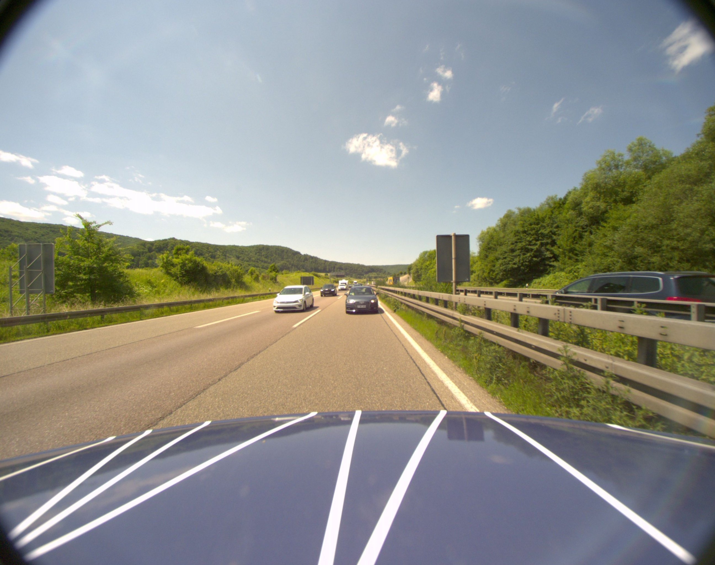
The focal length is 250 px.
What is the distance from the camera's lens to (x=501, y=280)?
45230 mm

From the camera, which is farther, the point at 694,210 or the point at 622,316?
the point at 694,210

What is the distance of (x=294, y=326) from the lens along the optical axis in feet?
33.5

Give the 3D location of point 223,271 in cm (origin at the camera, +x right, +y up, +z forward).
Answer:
(-1679, 165, 3101)

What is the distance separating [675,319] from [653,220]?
78.3ft

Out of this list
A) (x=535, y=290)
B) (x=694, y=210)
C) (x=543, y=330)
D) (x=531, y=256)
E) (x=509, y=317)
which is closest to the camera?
(x=543, y=330)

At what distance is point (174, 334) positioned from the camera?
912 cm

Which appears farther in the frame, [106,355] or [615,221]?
[615,221]

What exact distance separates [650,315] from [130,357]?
35.9 ft

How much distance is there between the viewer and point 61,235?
51.1ft

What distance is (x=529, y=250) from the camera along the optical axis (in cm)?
3575

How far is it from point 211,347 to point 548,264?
134 ft

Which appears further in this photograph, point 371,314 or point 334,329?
point 371,314

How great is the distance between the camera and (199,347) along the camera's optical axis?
23.3 feet

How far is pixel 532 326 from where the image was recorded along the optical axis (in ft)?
11.7

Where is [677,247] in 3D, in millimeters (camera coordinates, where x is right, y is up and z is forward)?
(22083, 2627, 17392)

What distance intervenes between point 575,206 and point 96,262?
5057 cm

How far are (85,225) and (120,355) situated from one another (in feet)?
51.0

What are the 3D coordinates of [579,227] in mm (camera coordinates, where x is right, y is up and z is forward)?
(27071, 7107, 30836)

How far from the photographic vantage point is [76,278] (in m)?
14.9

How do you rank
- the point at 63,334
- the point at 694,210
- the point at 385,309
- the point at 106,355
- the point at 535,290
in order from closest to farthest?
the point at 106,355, the point at 63,334, the point at 385,309, the point at 694,210, the point at 535,290

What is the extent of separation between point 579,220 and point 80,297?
50.3 metres

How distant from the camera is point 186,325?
37.2 feet
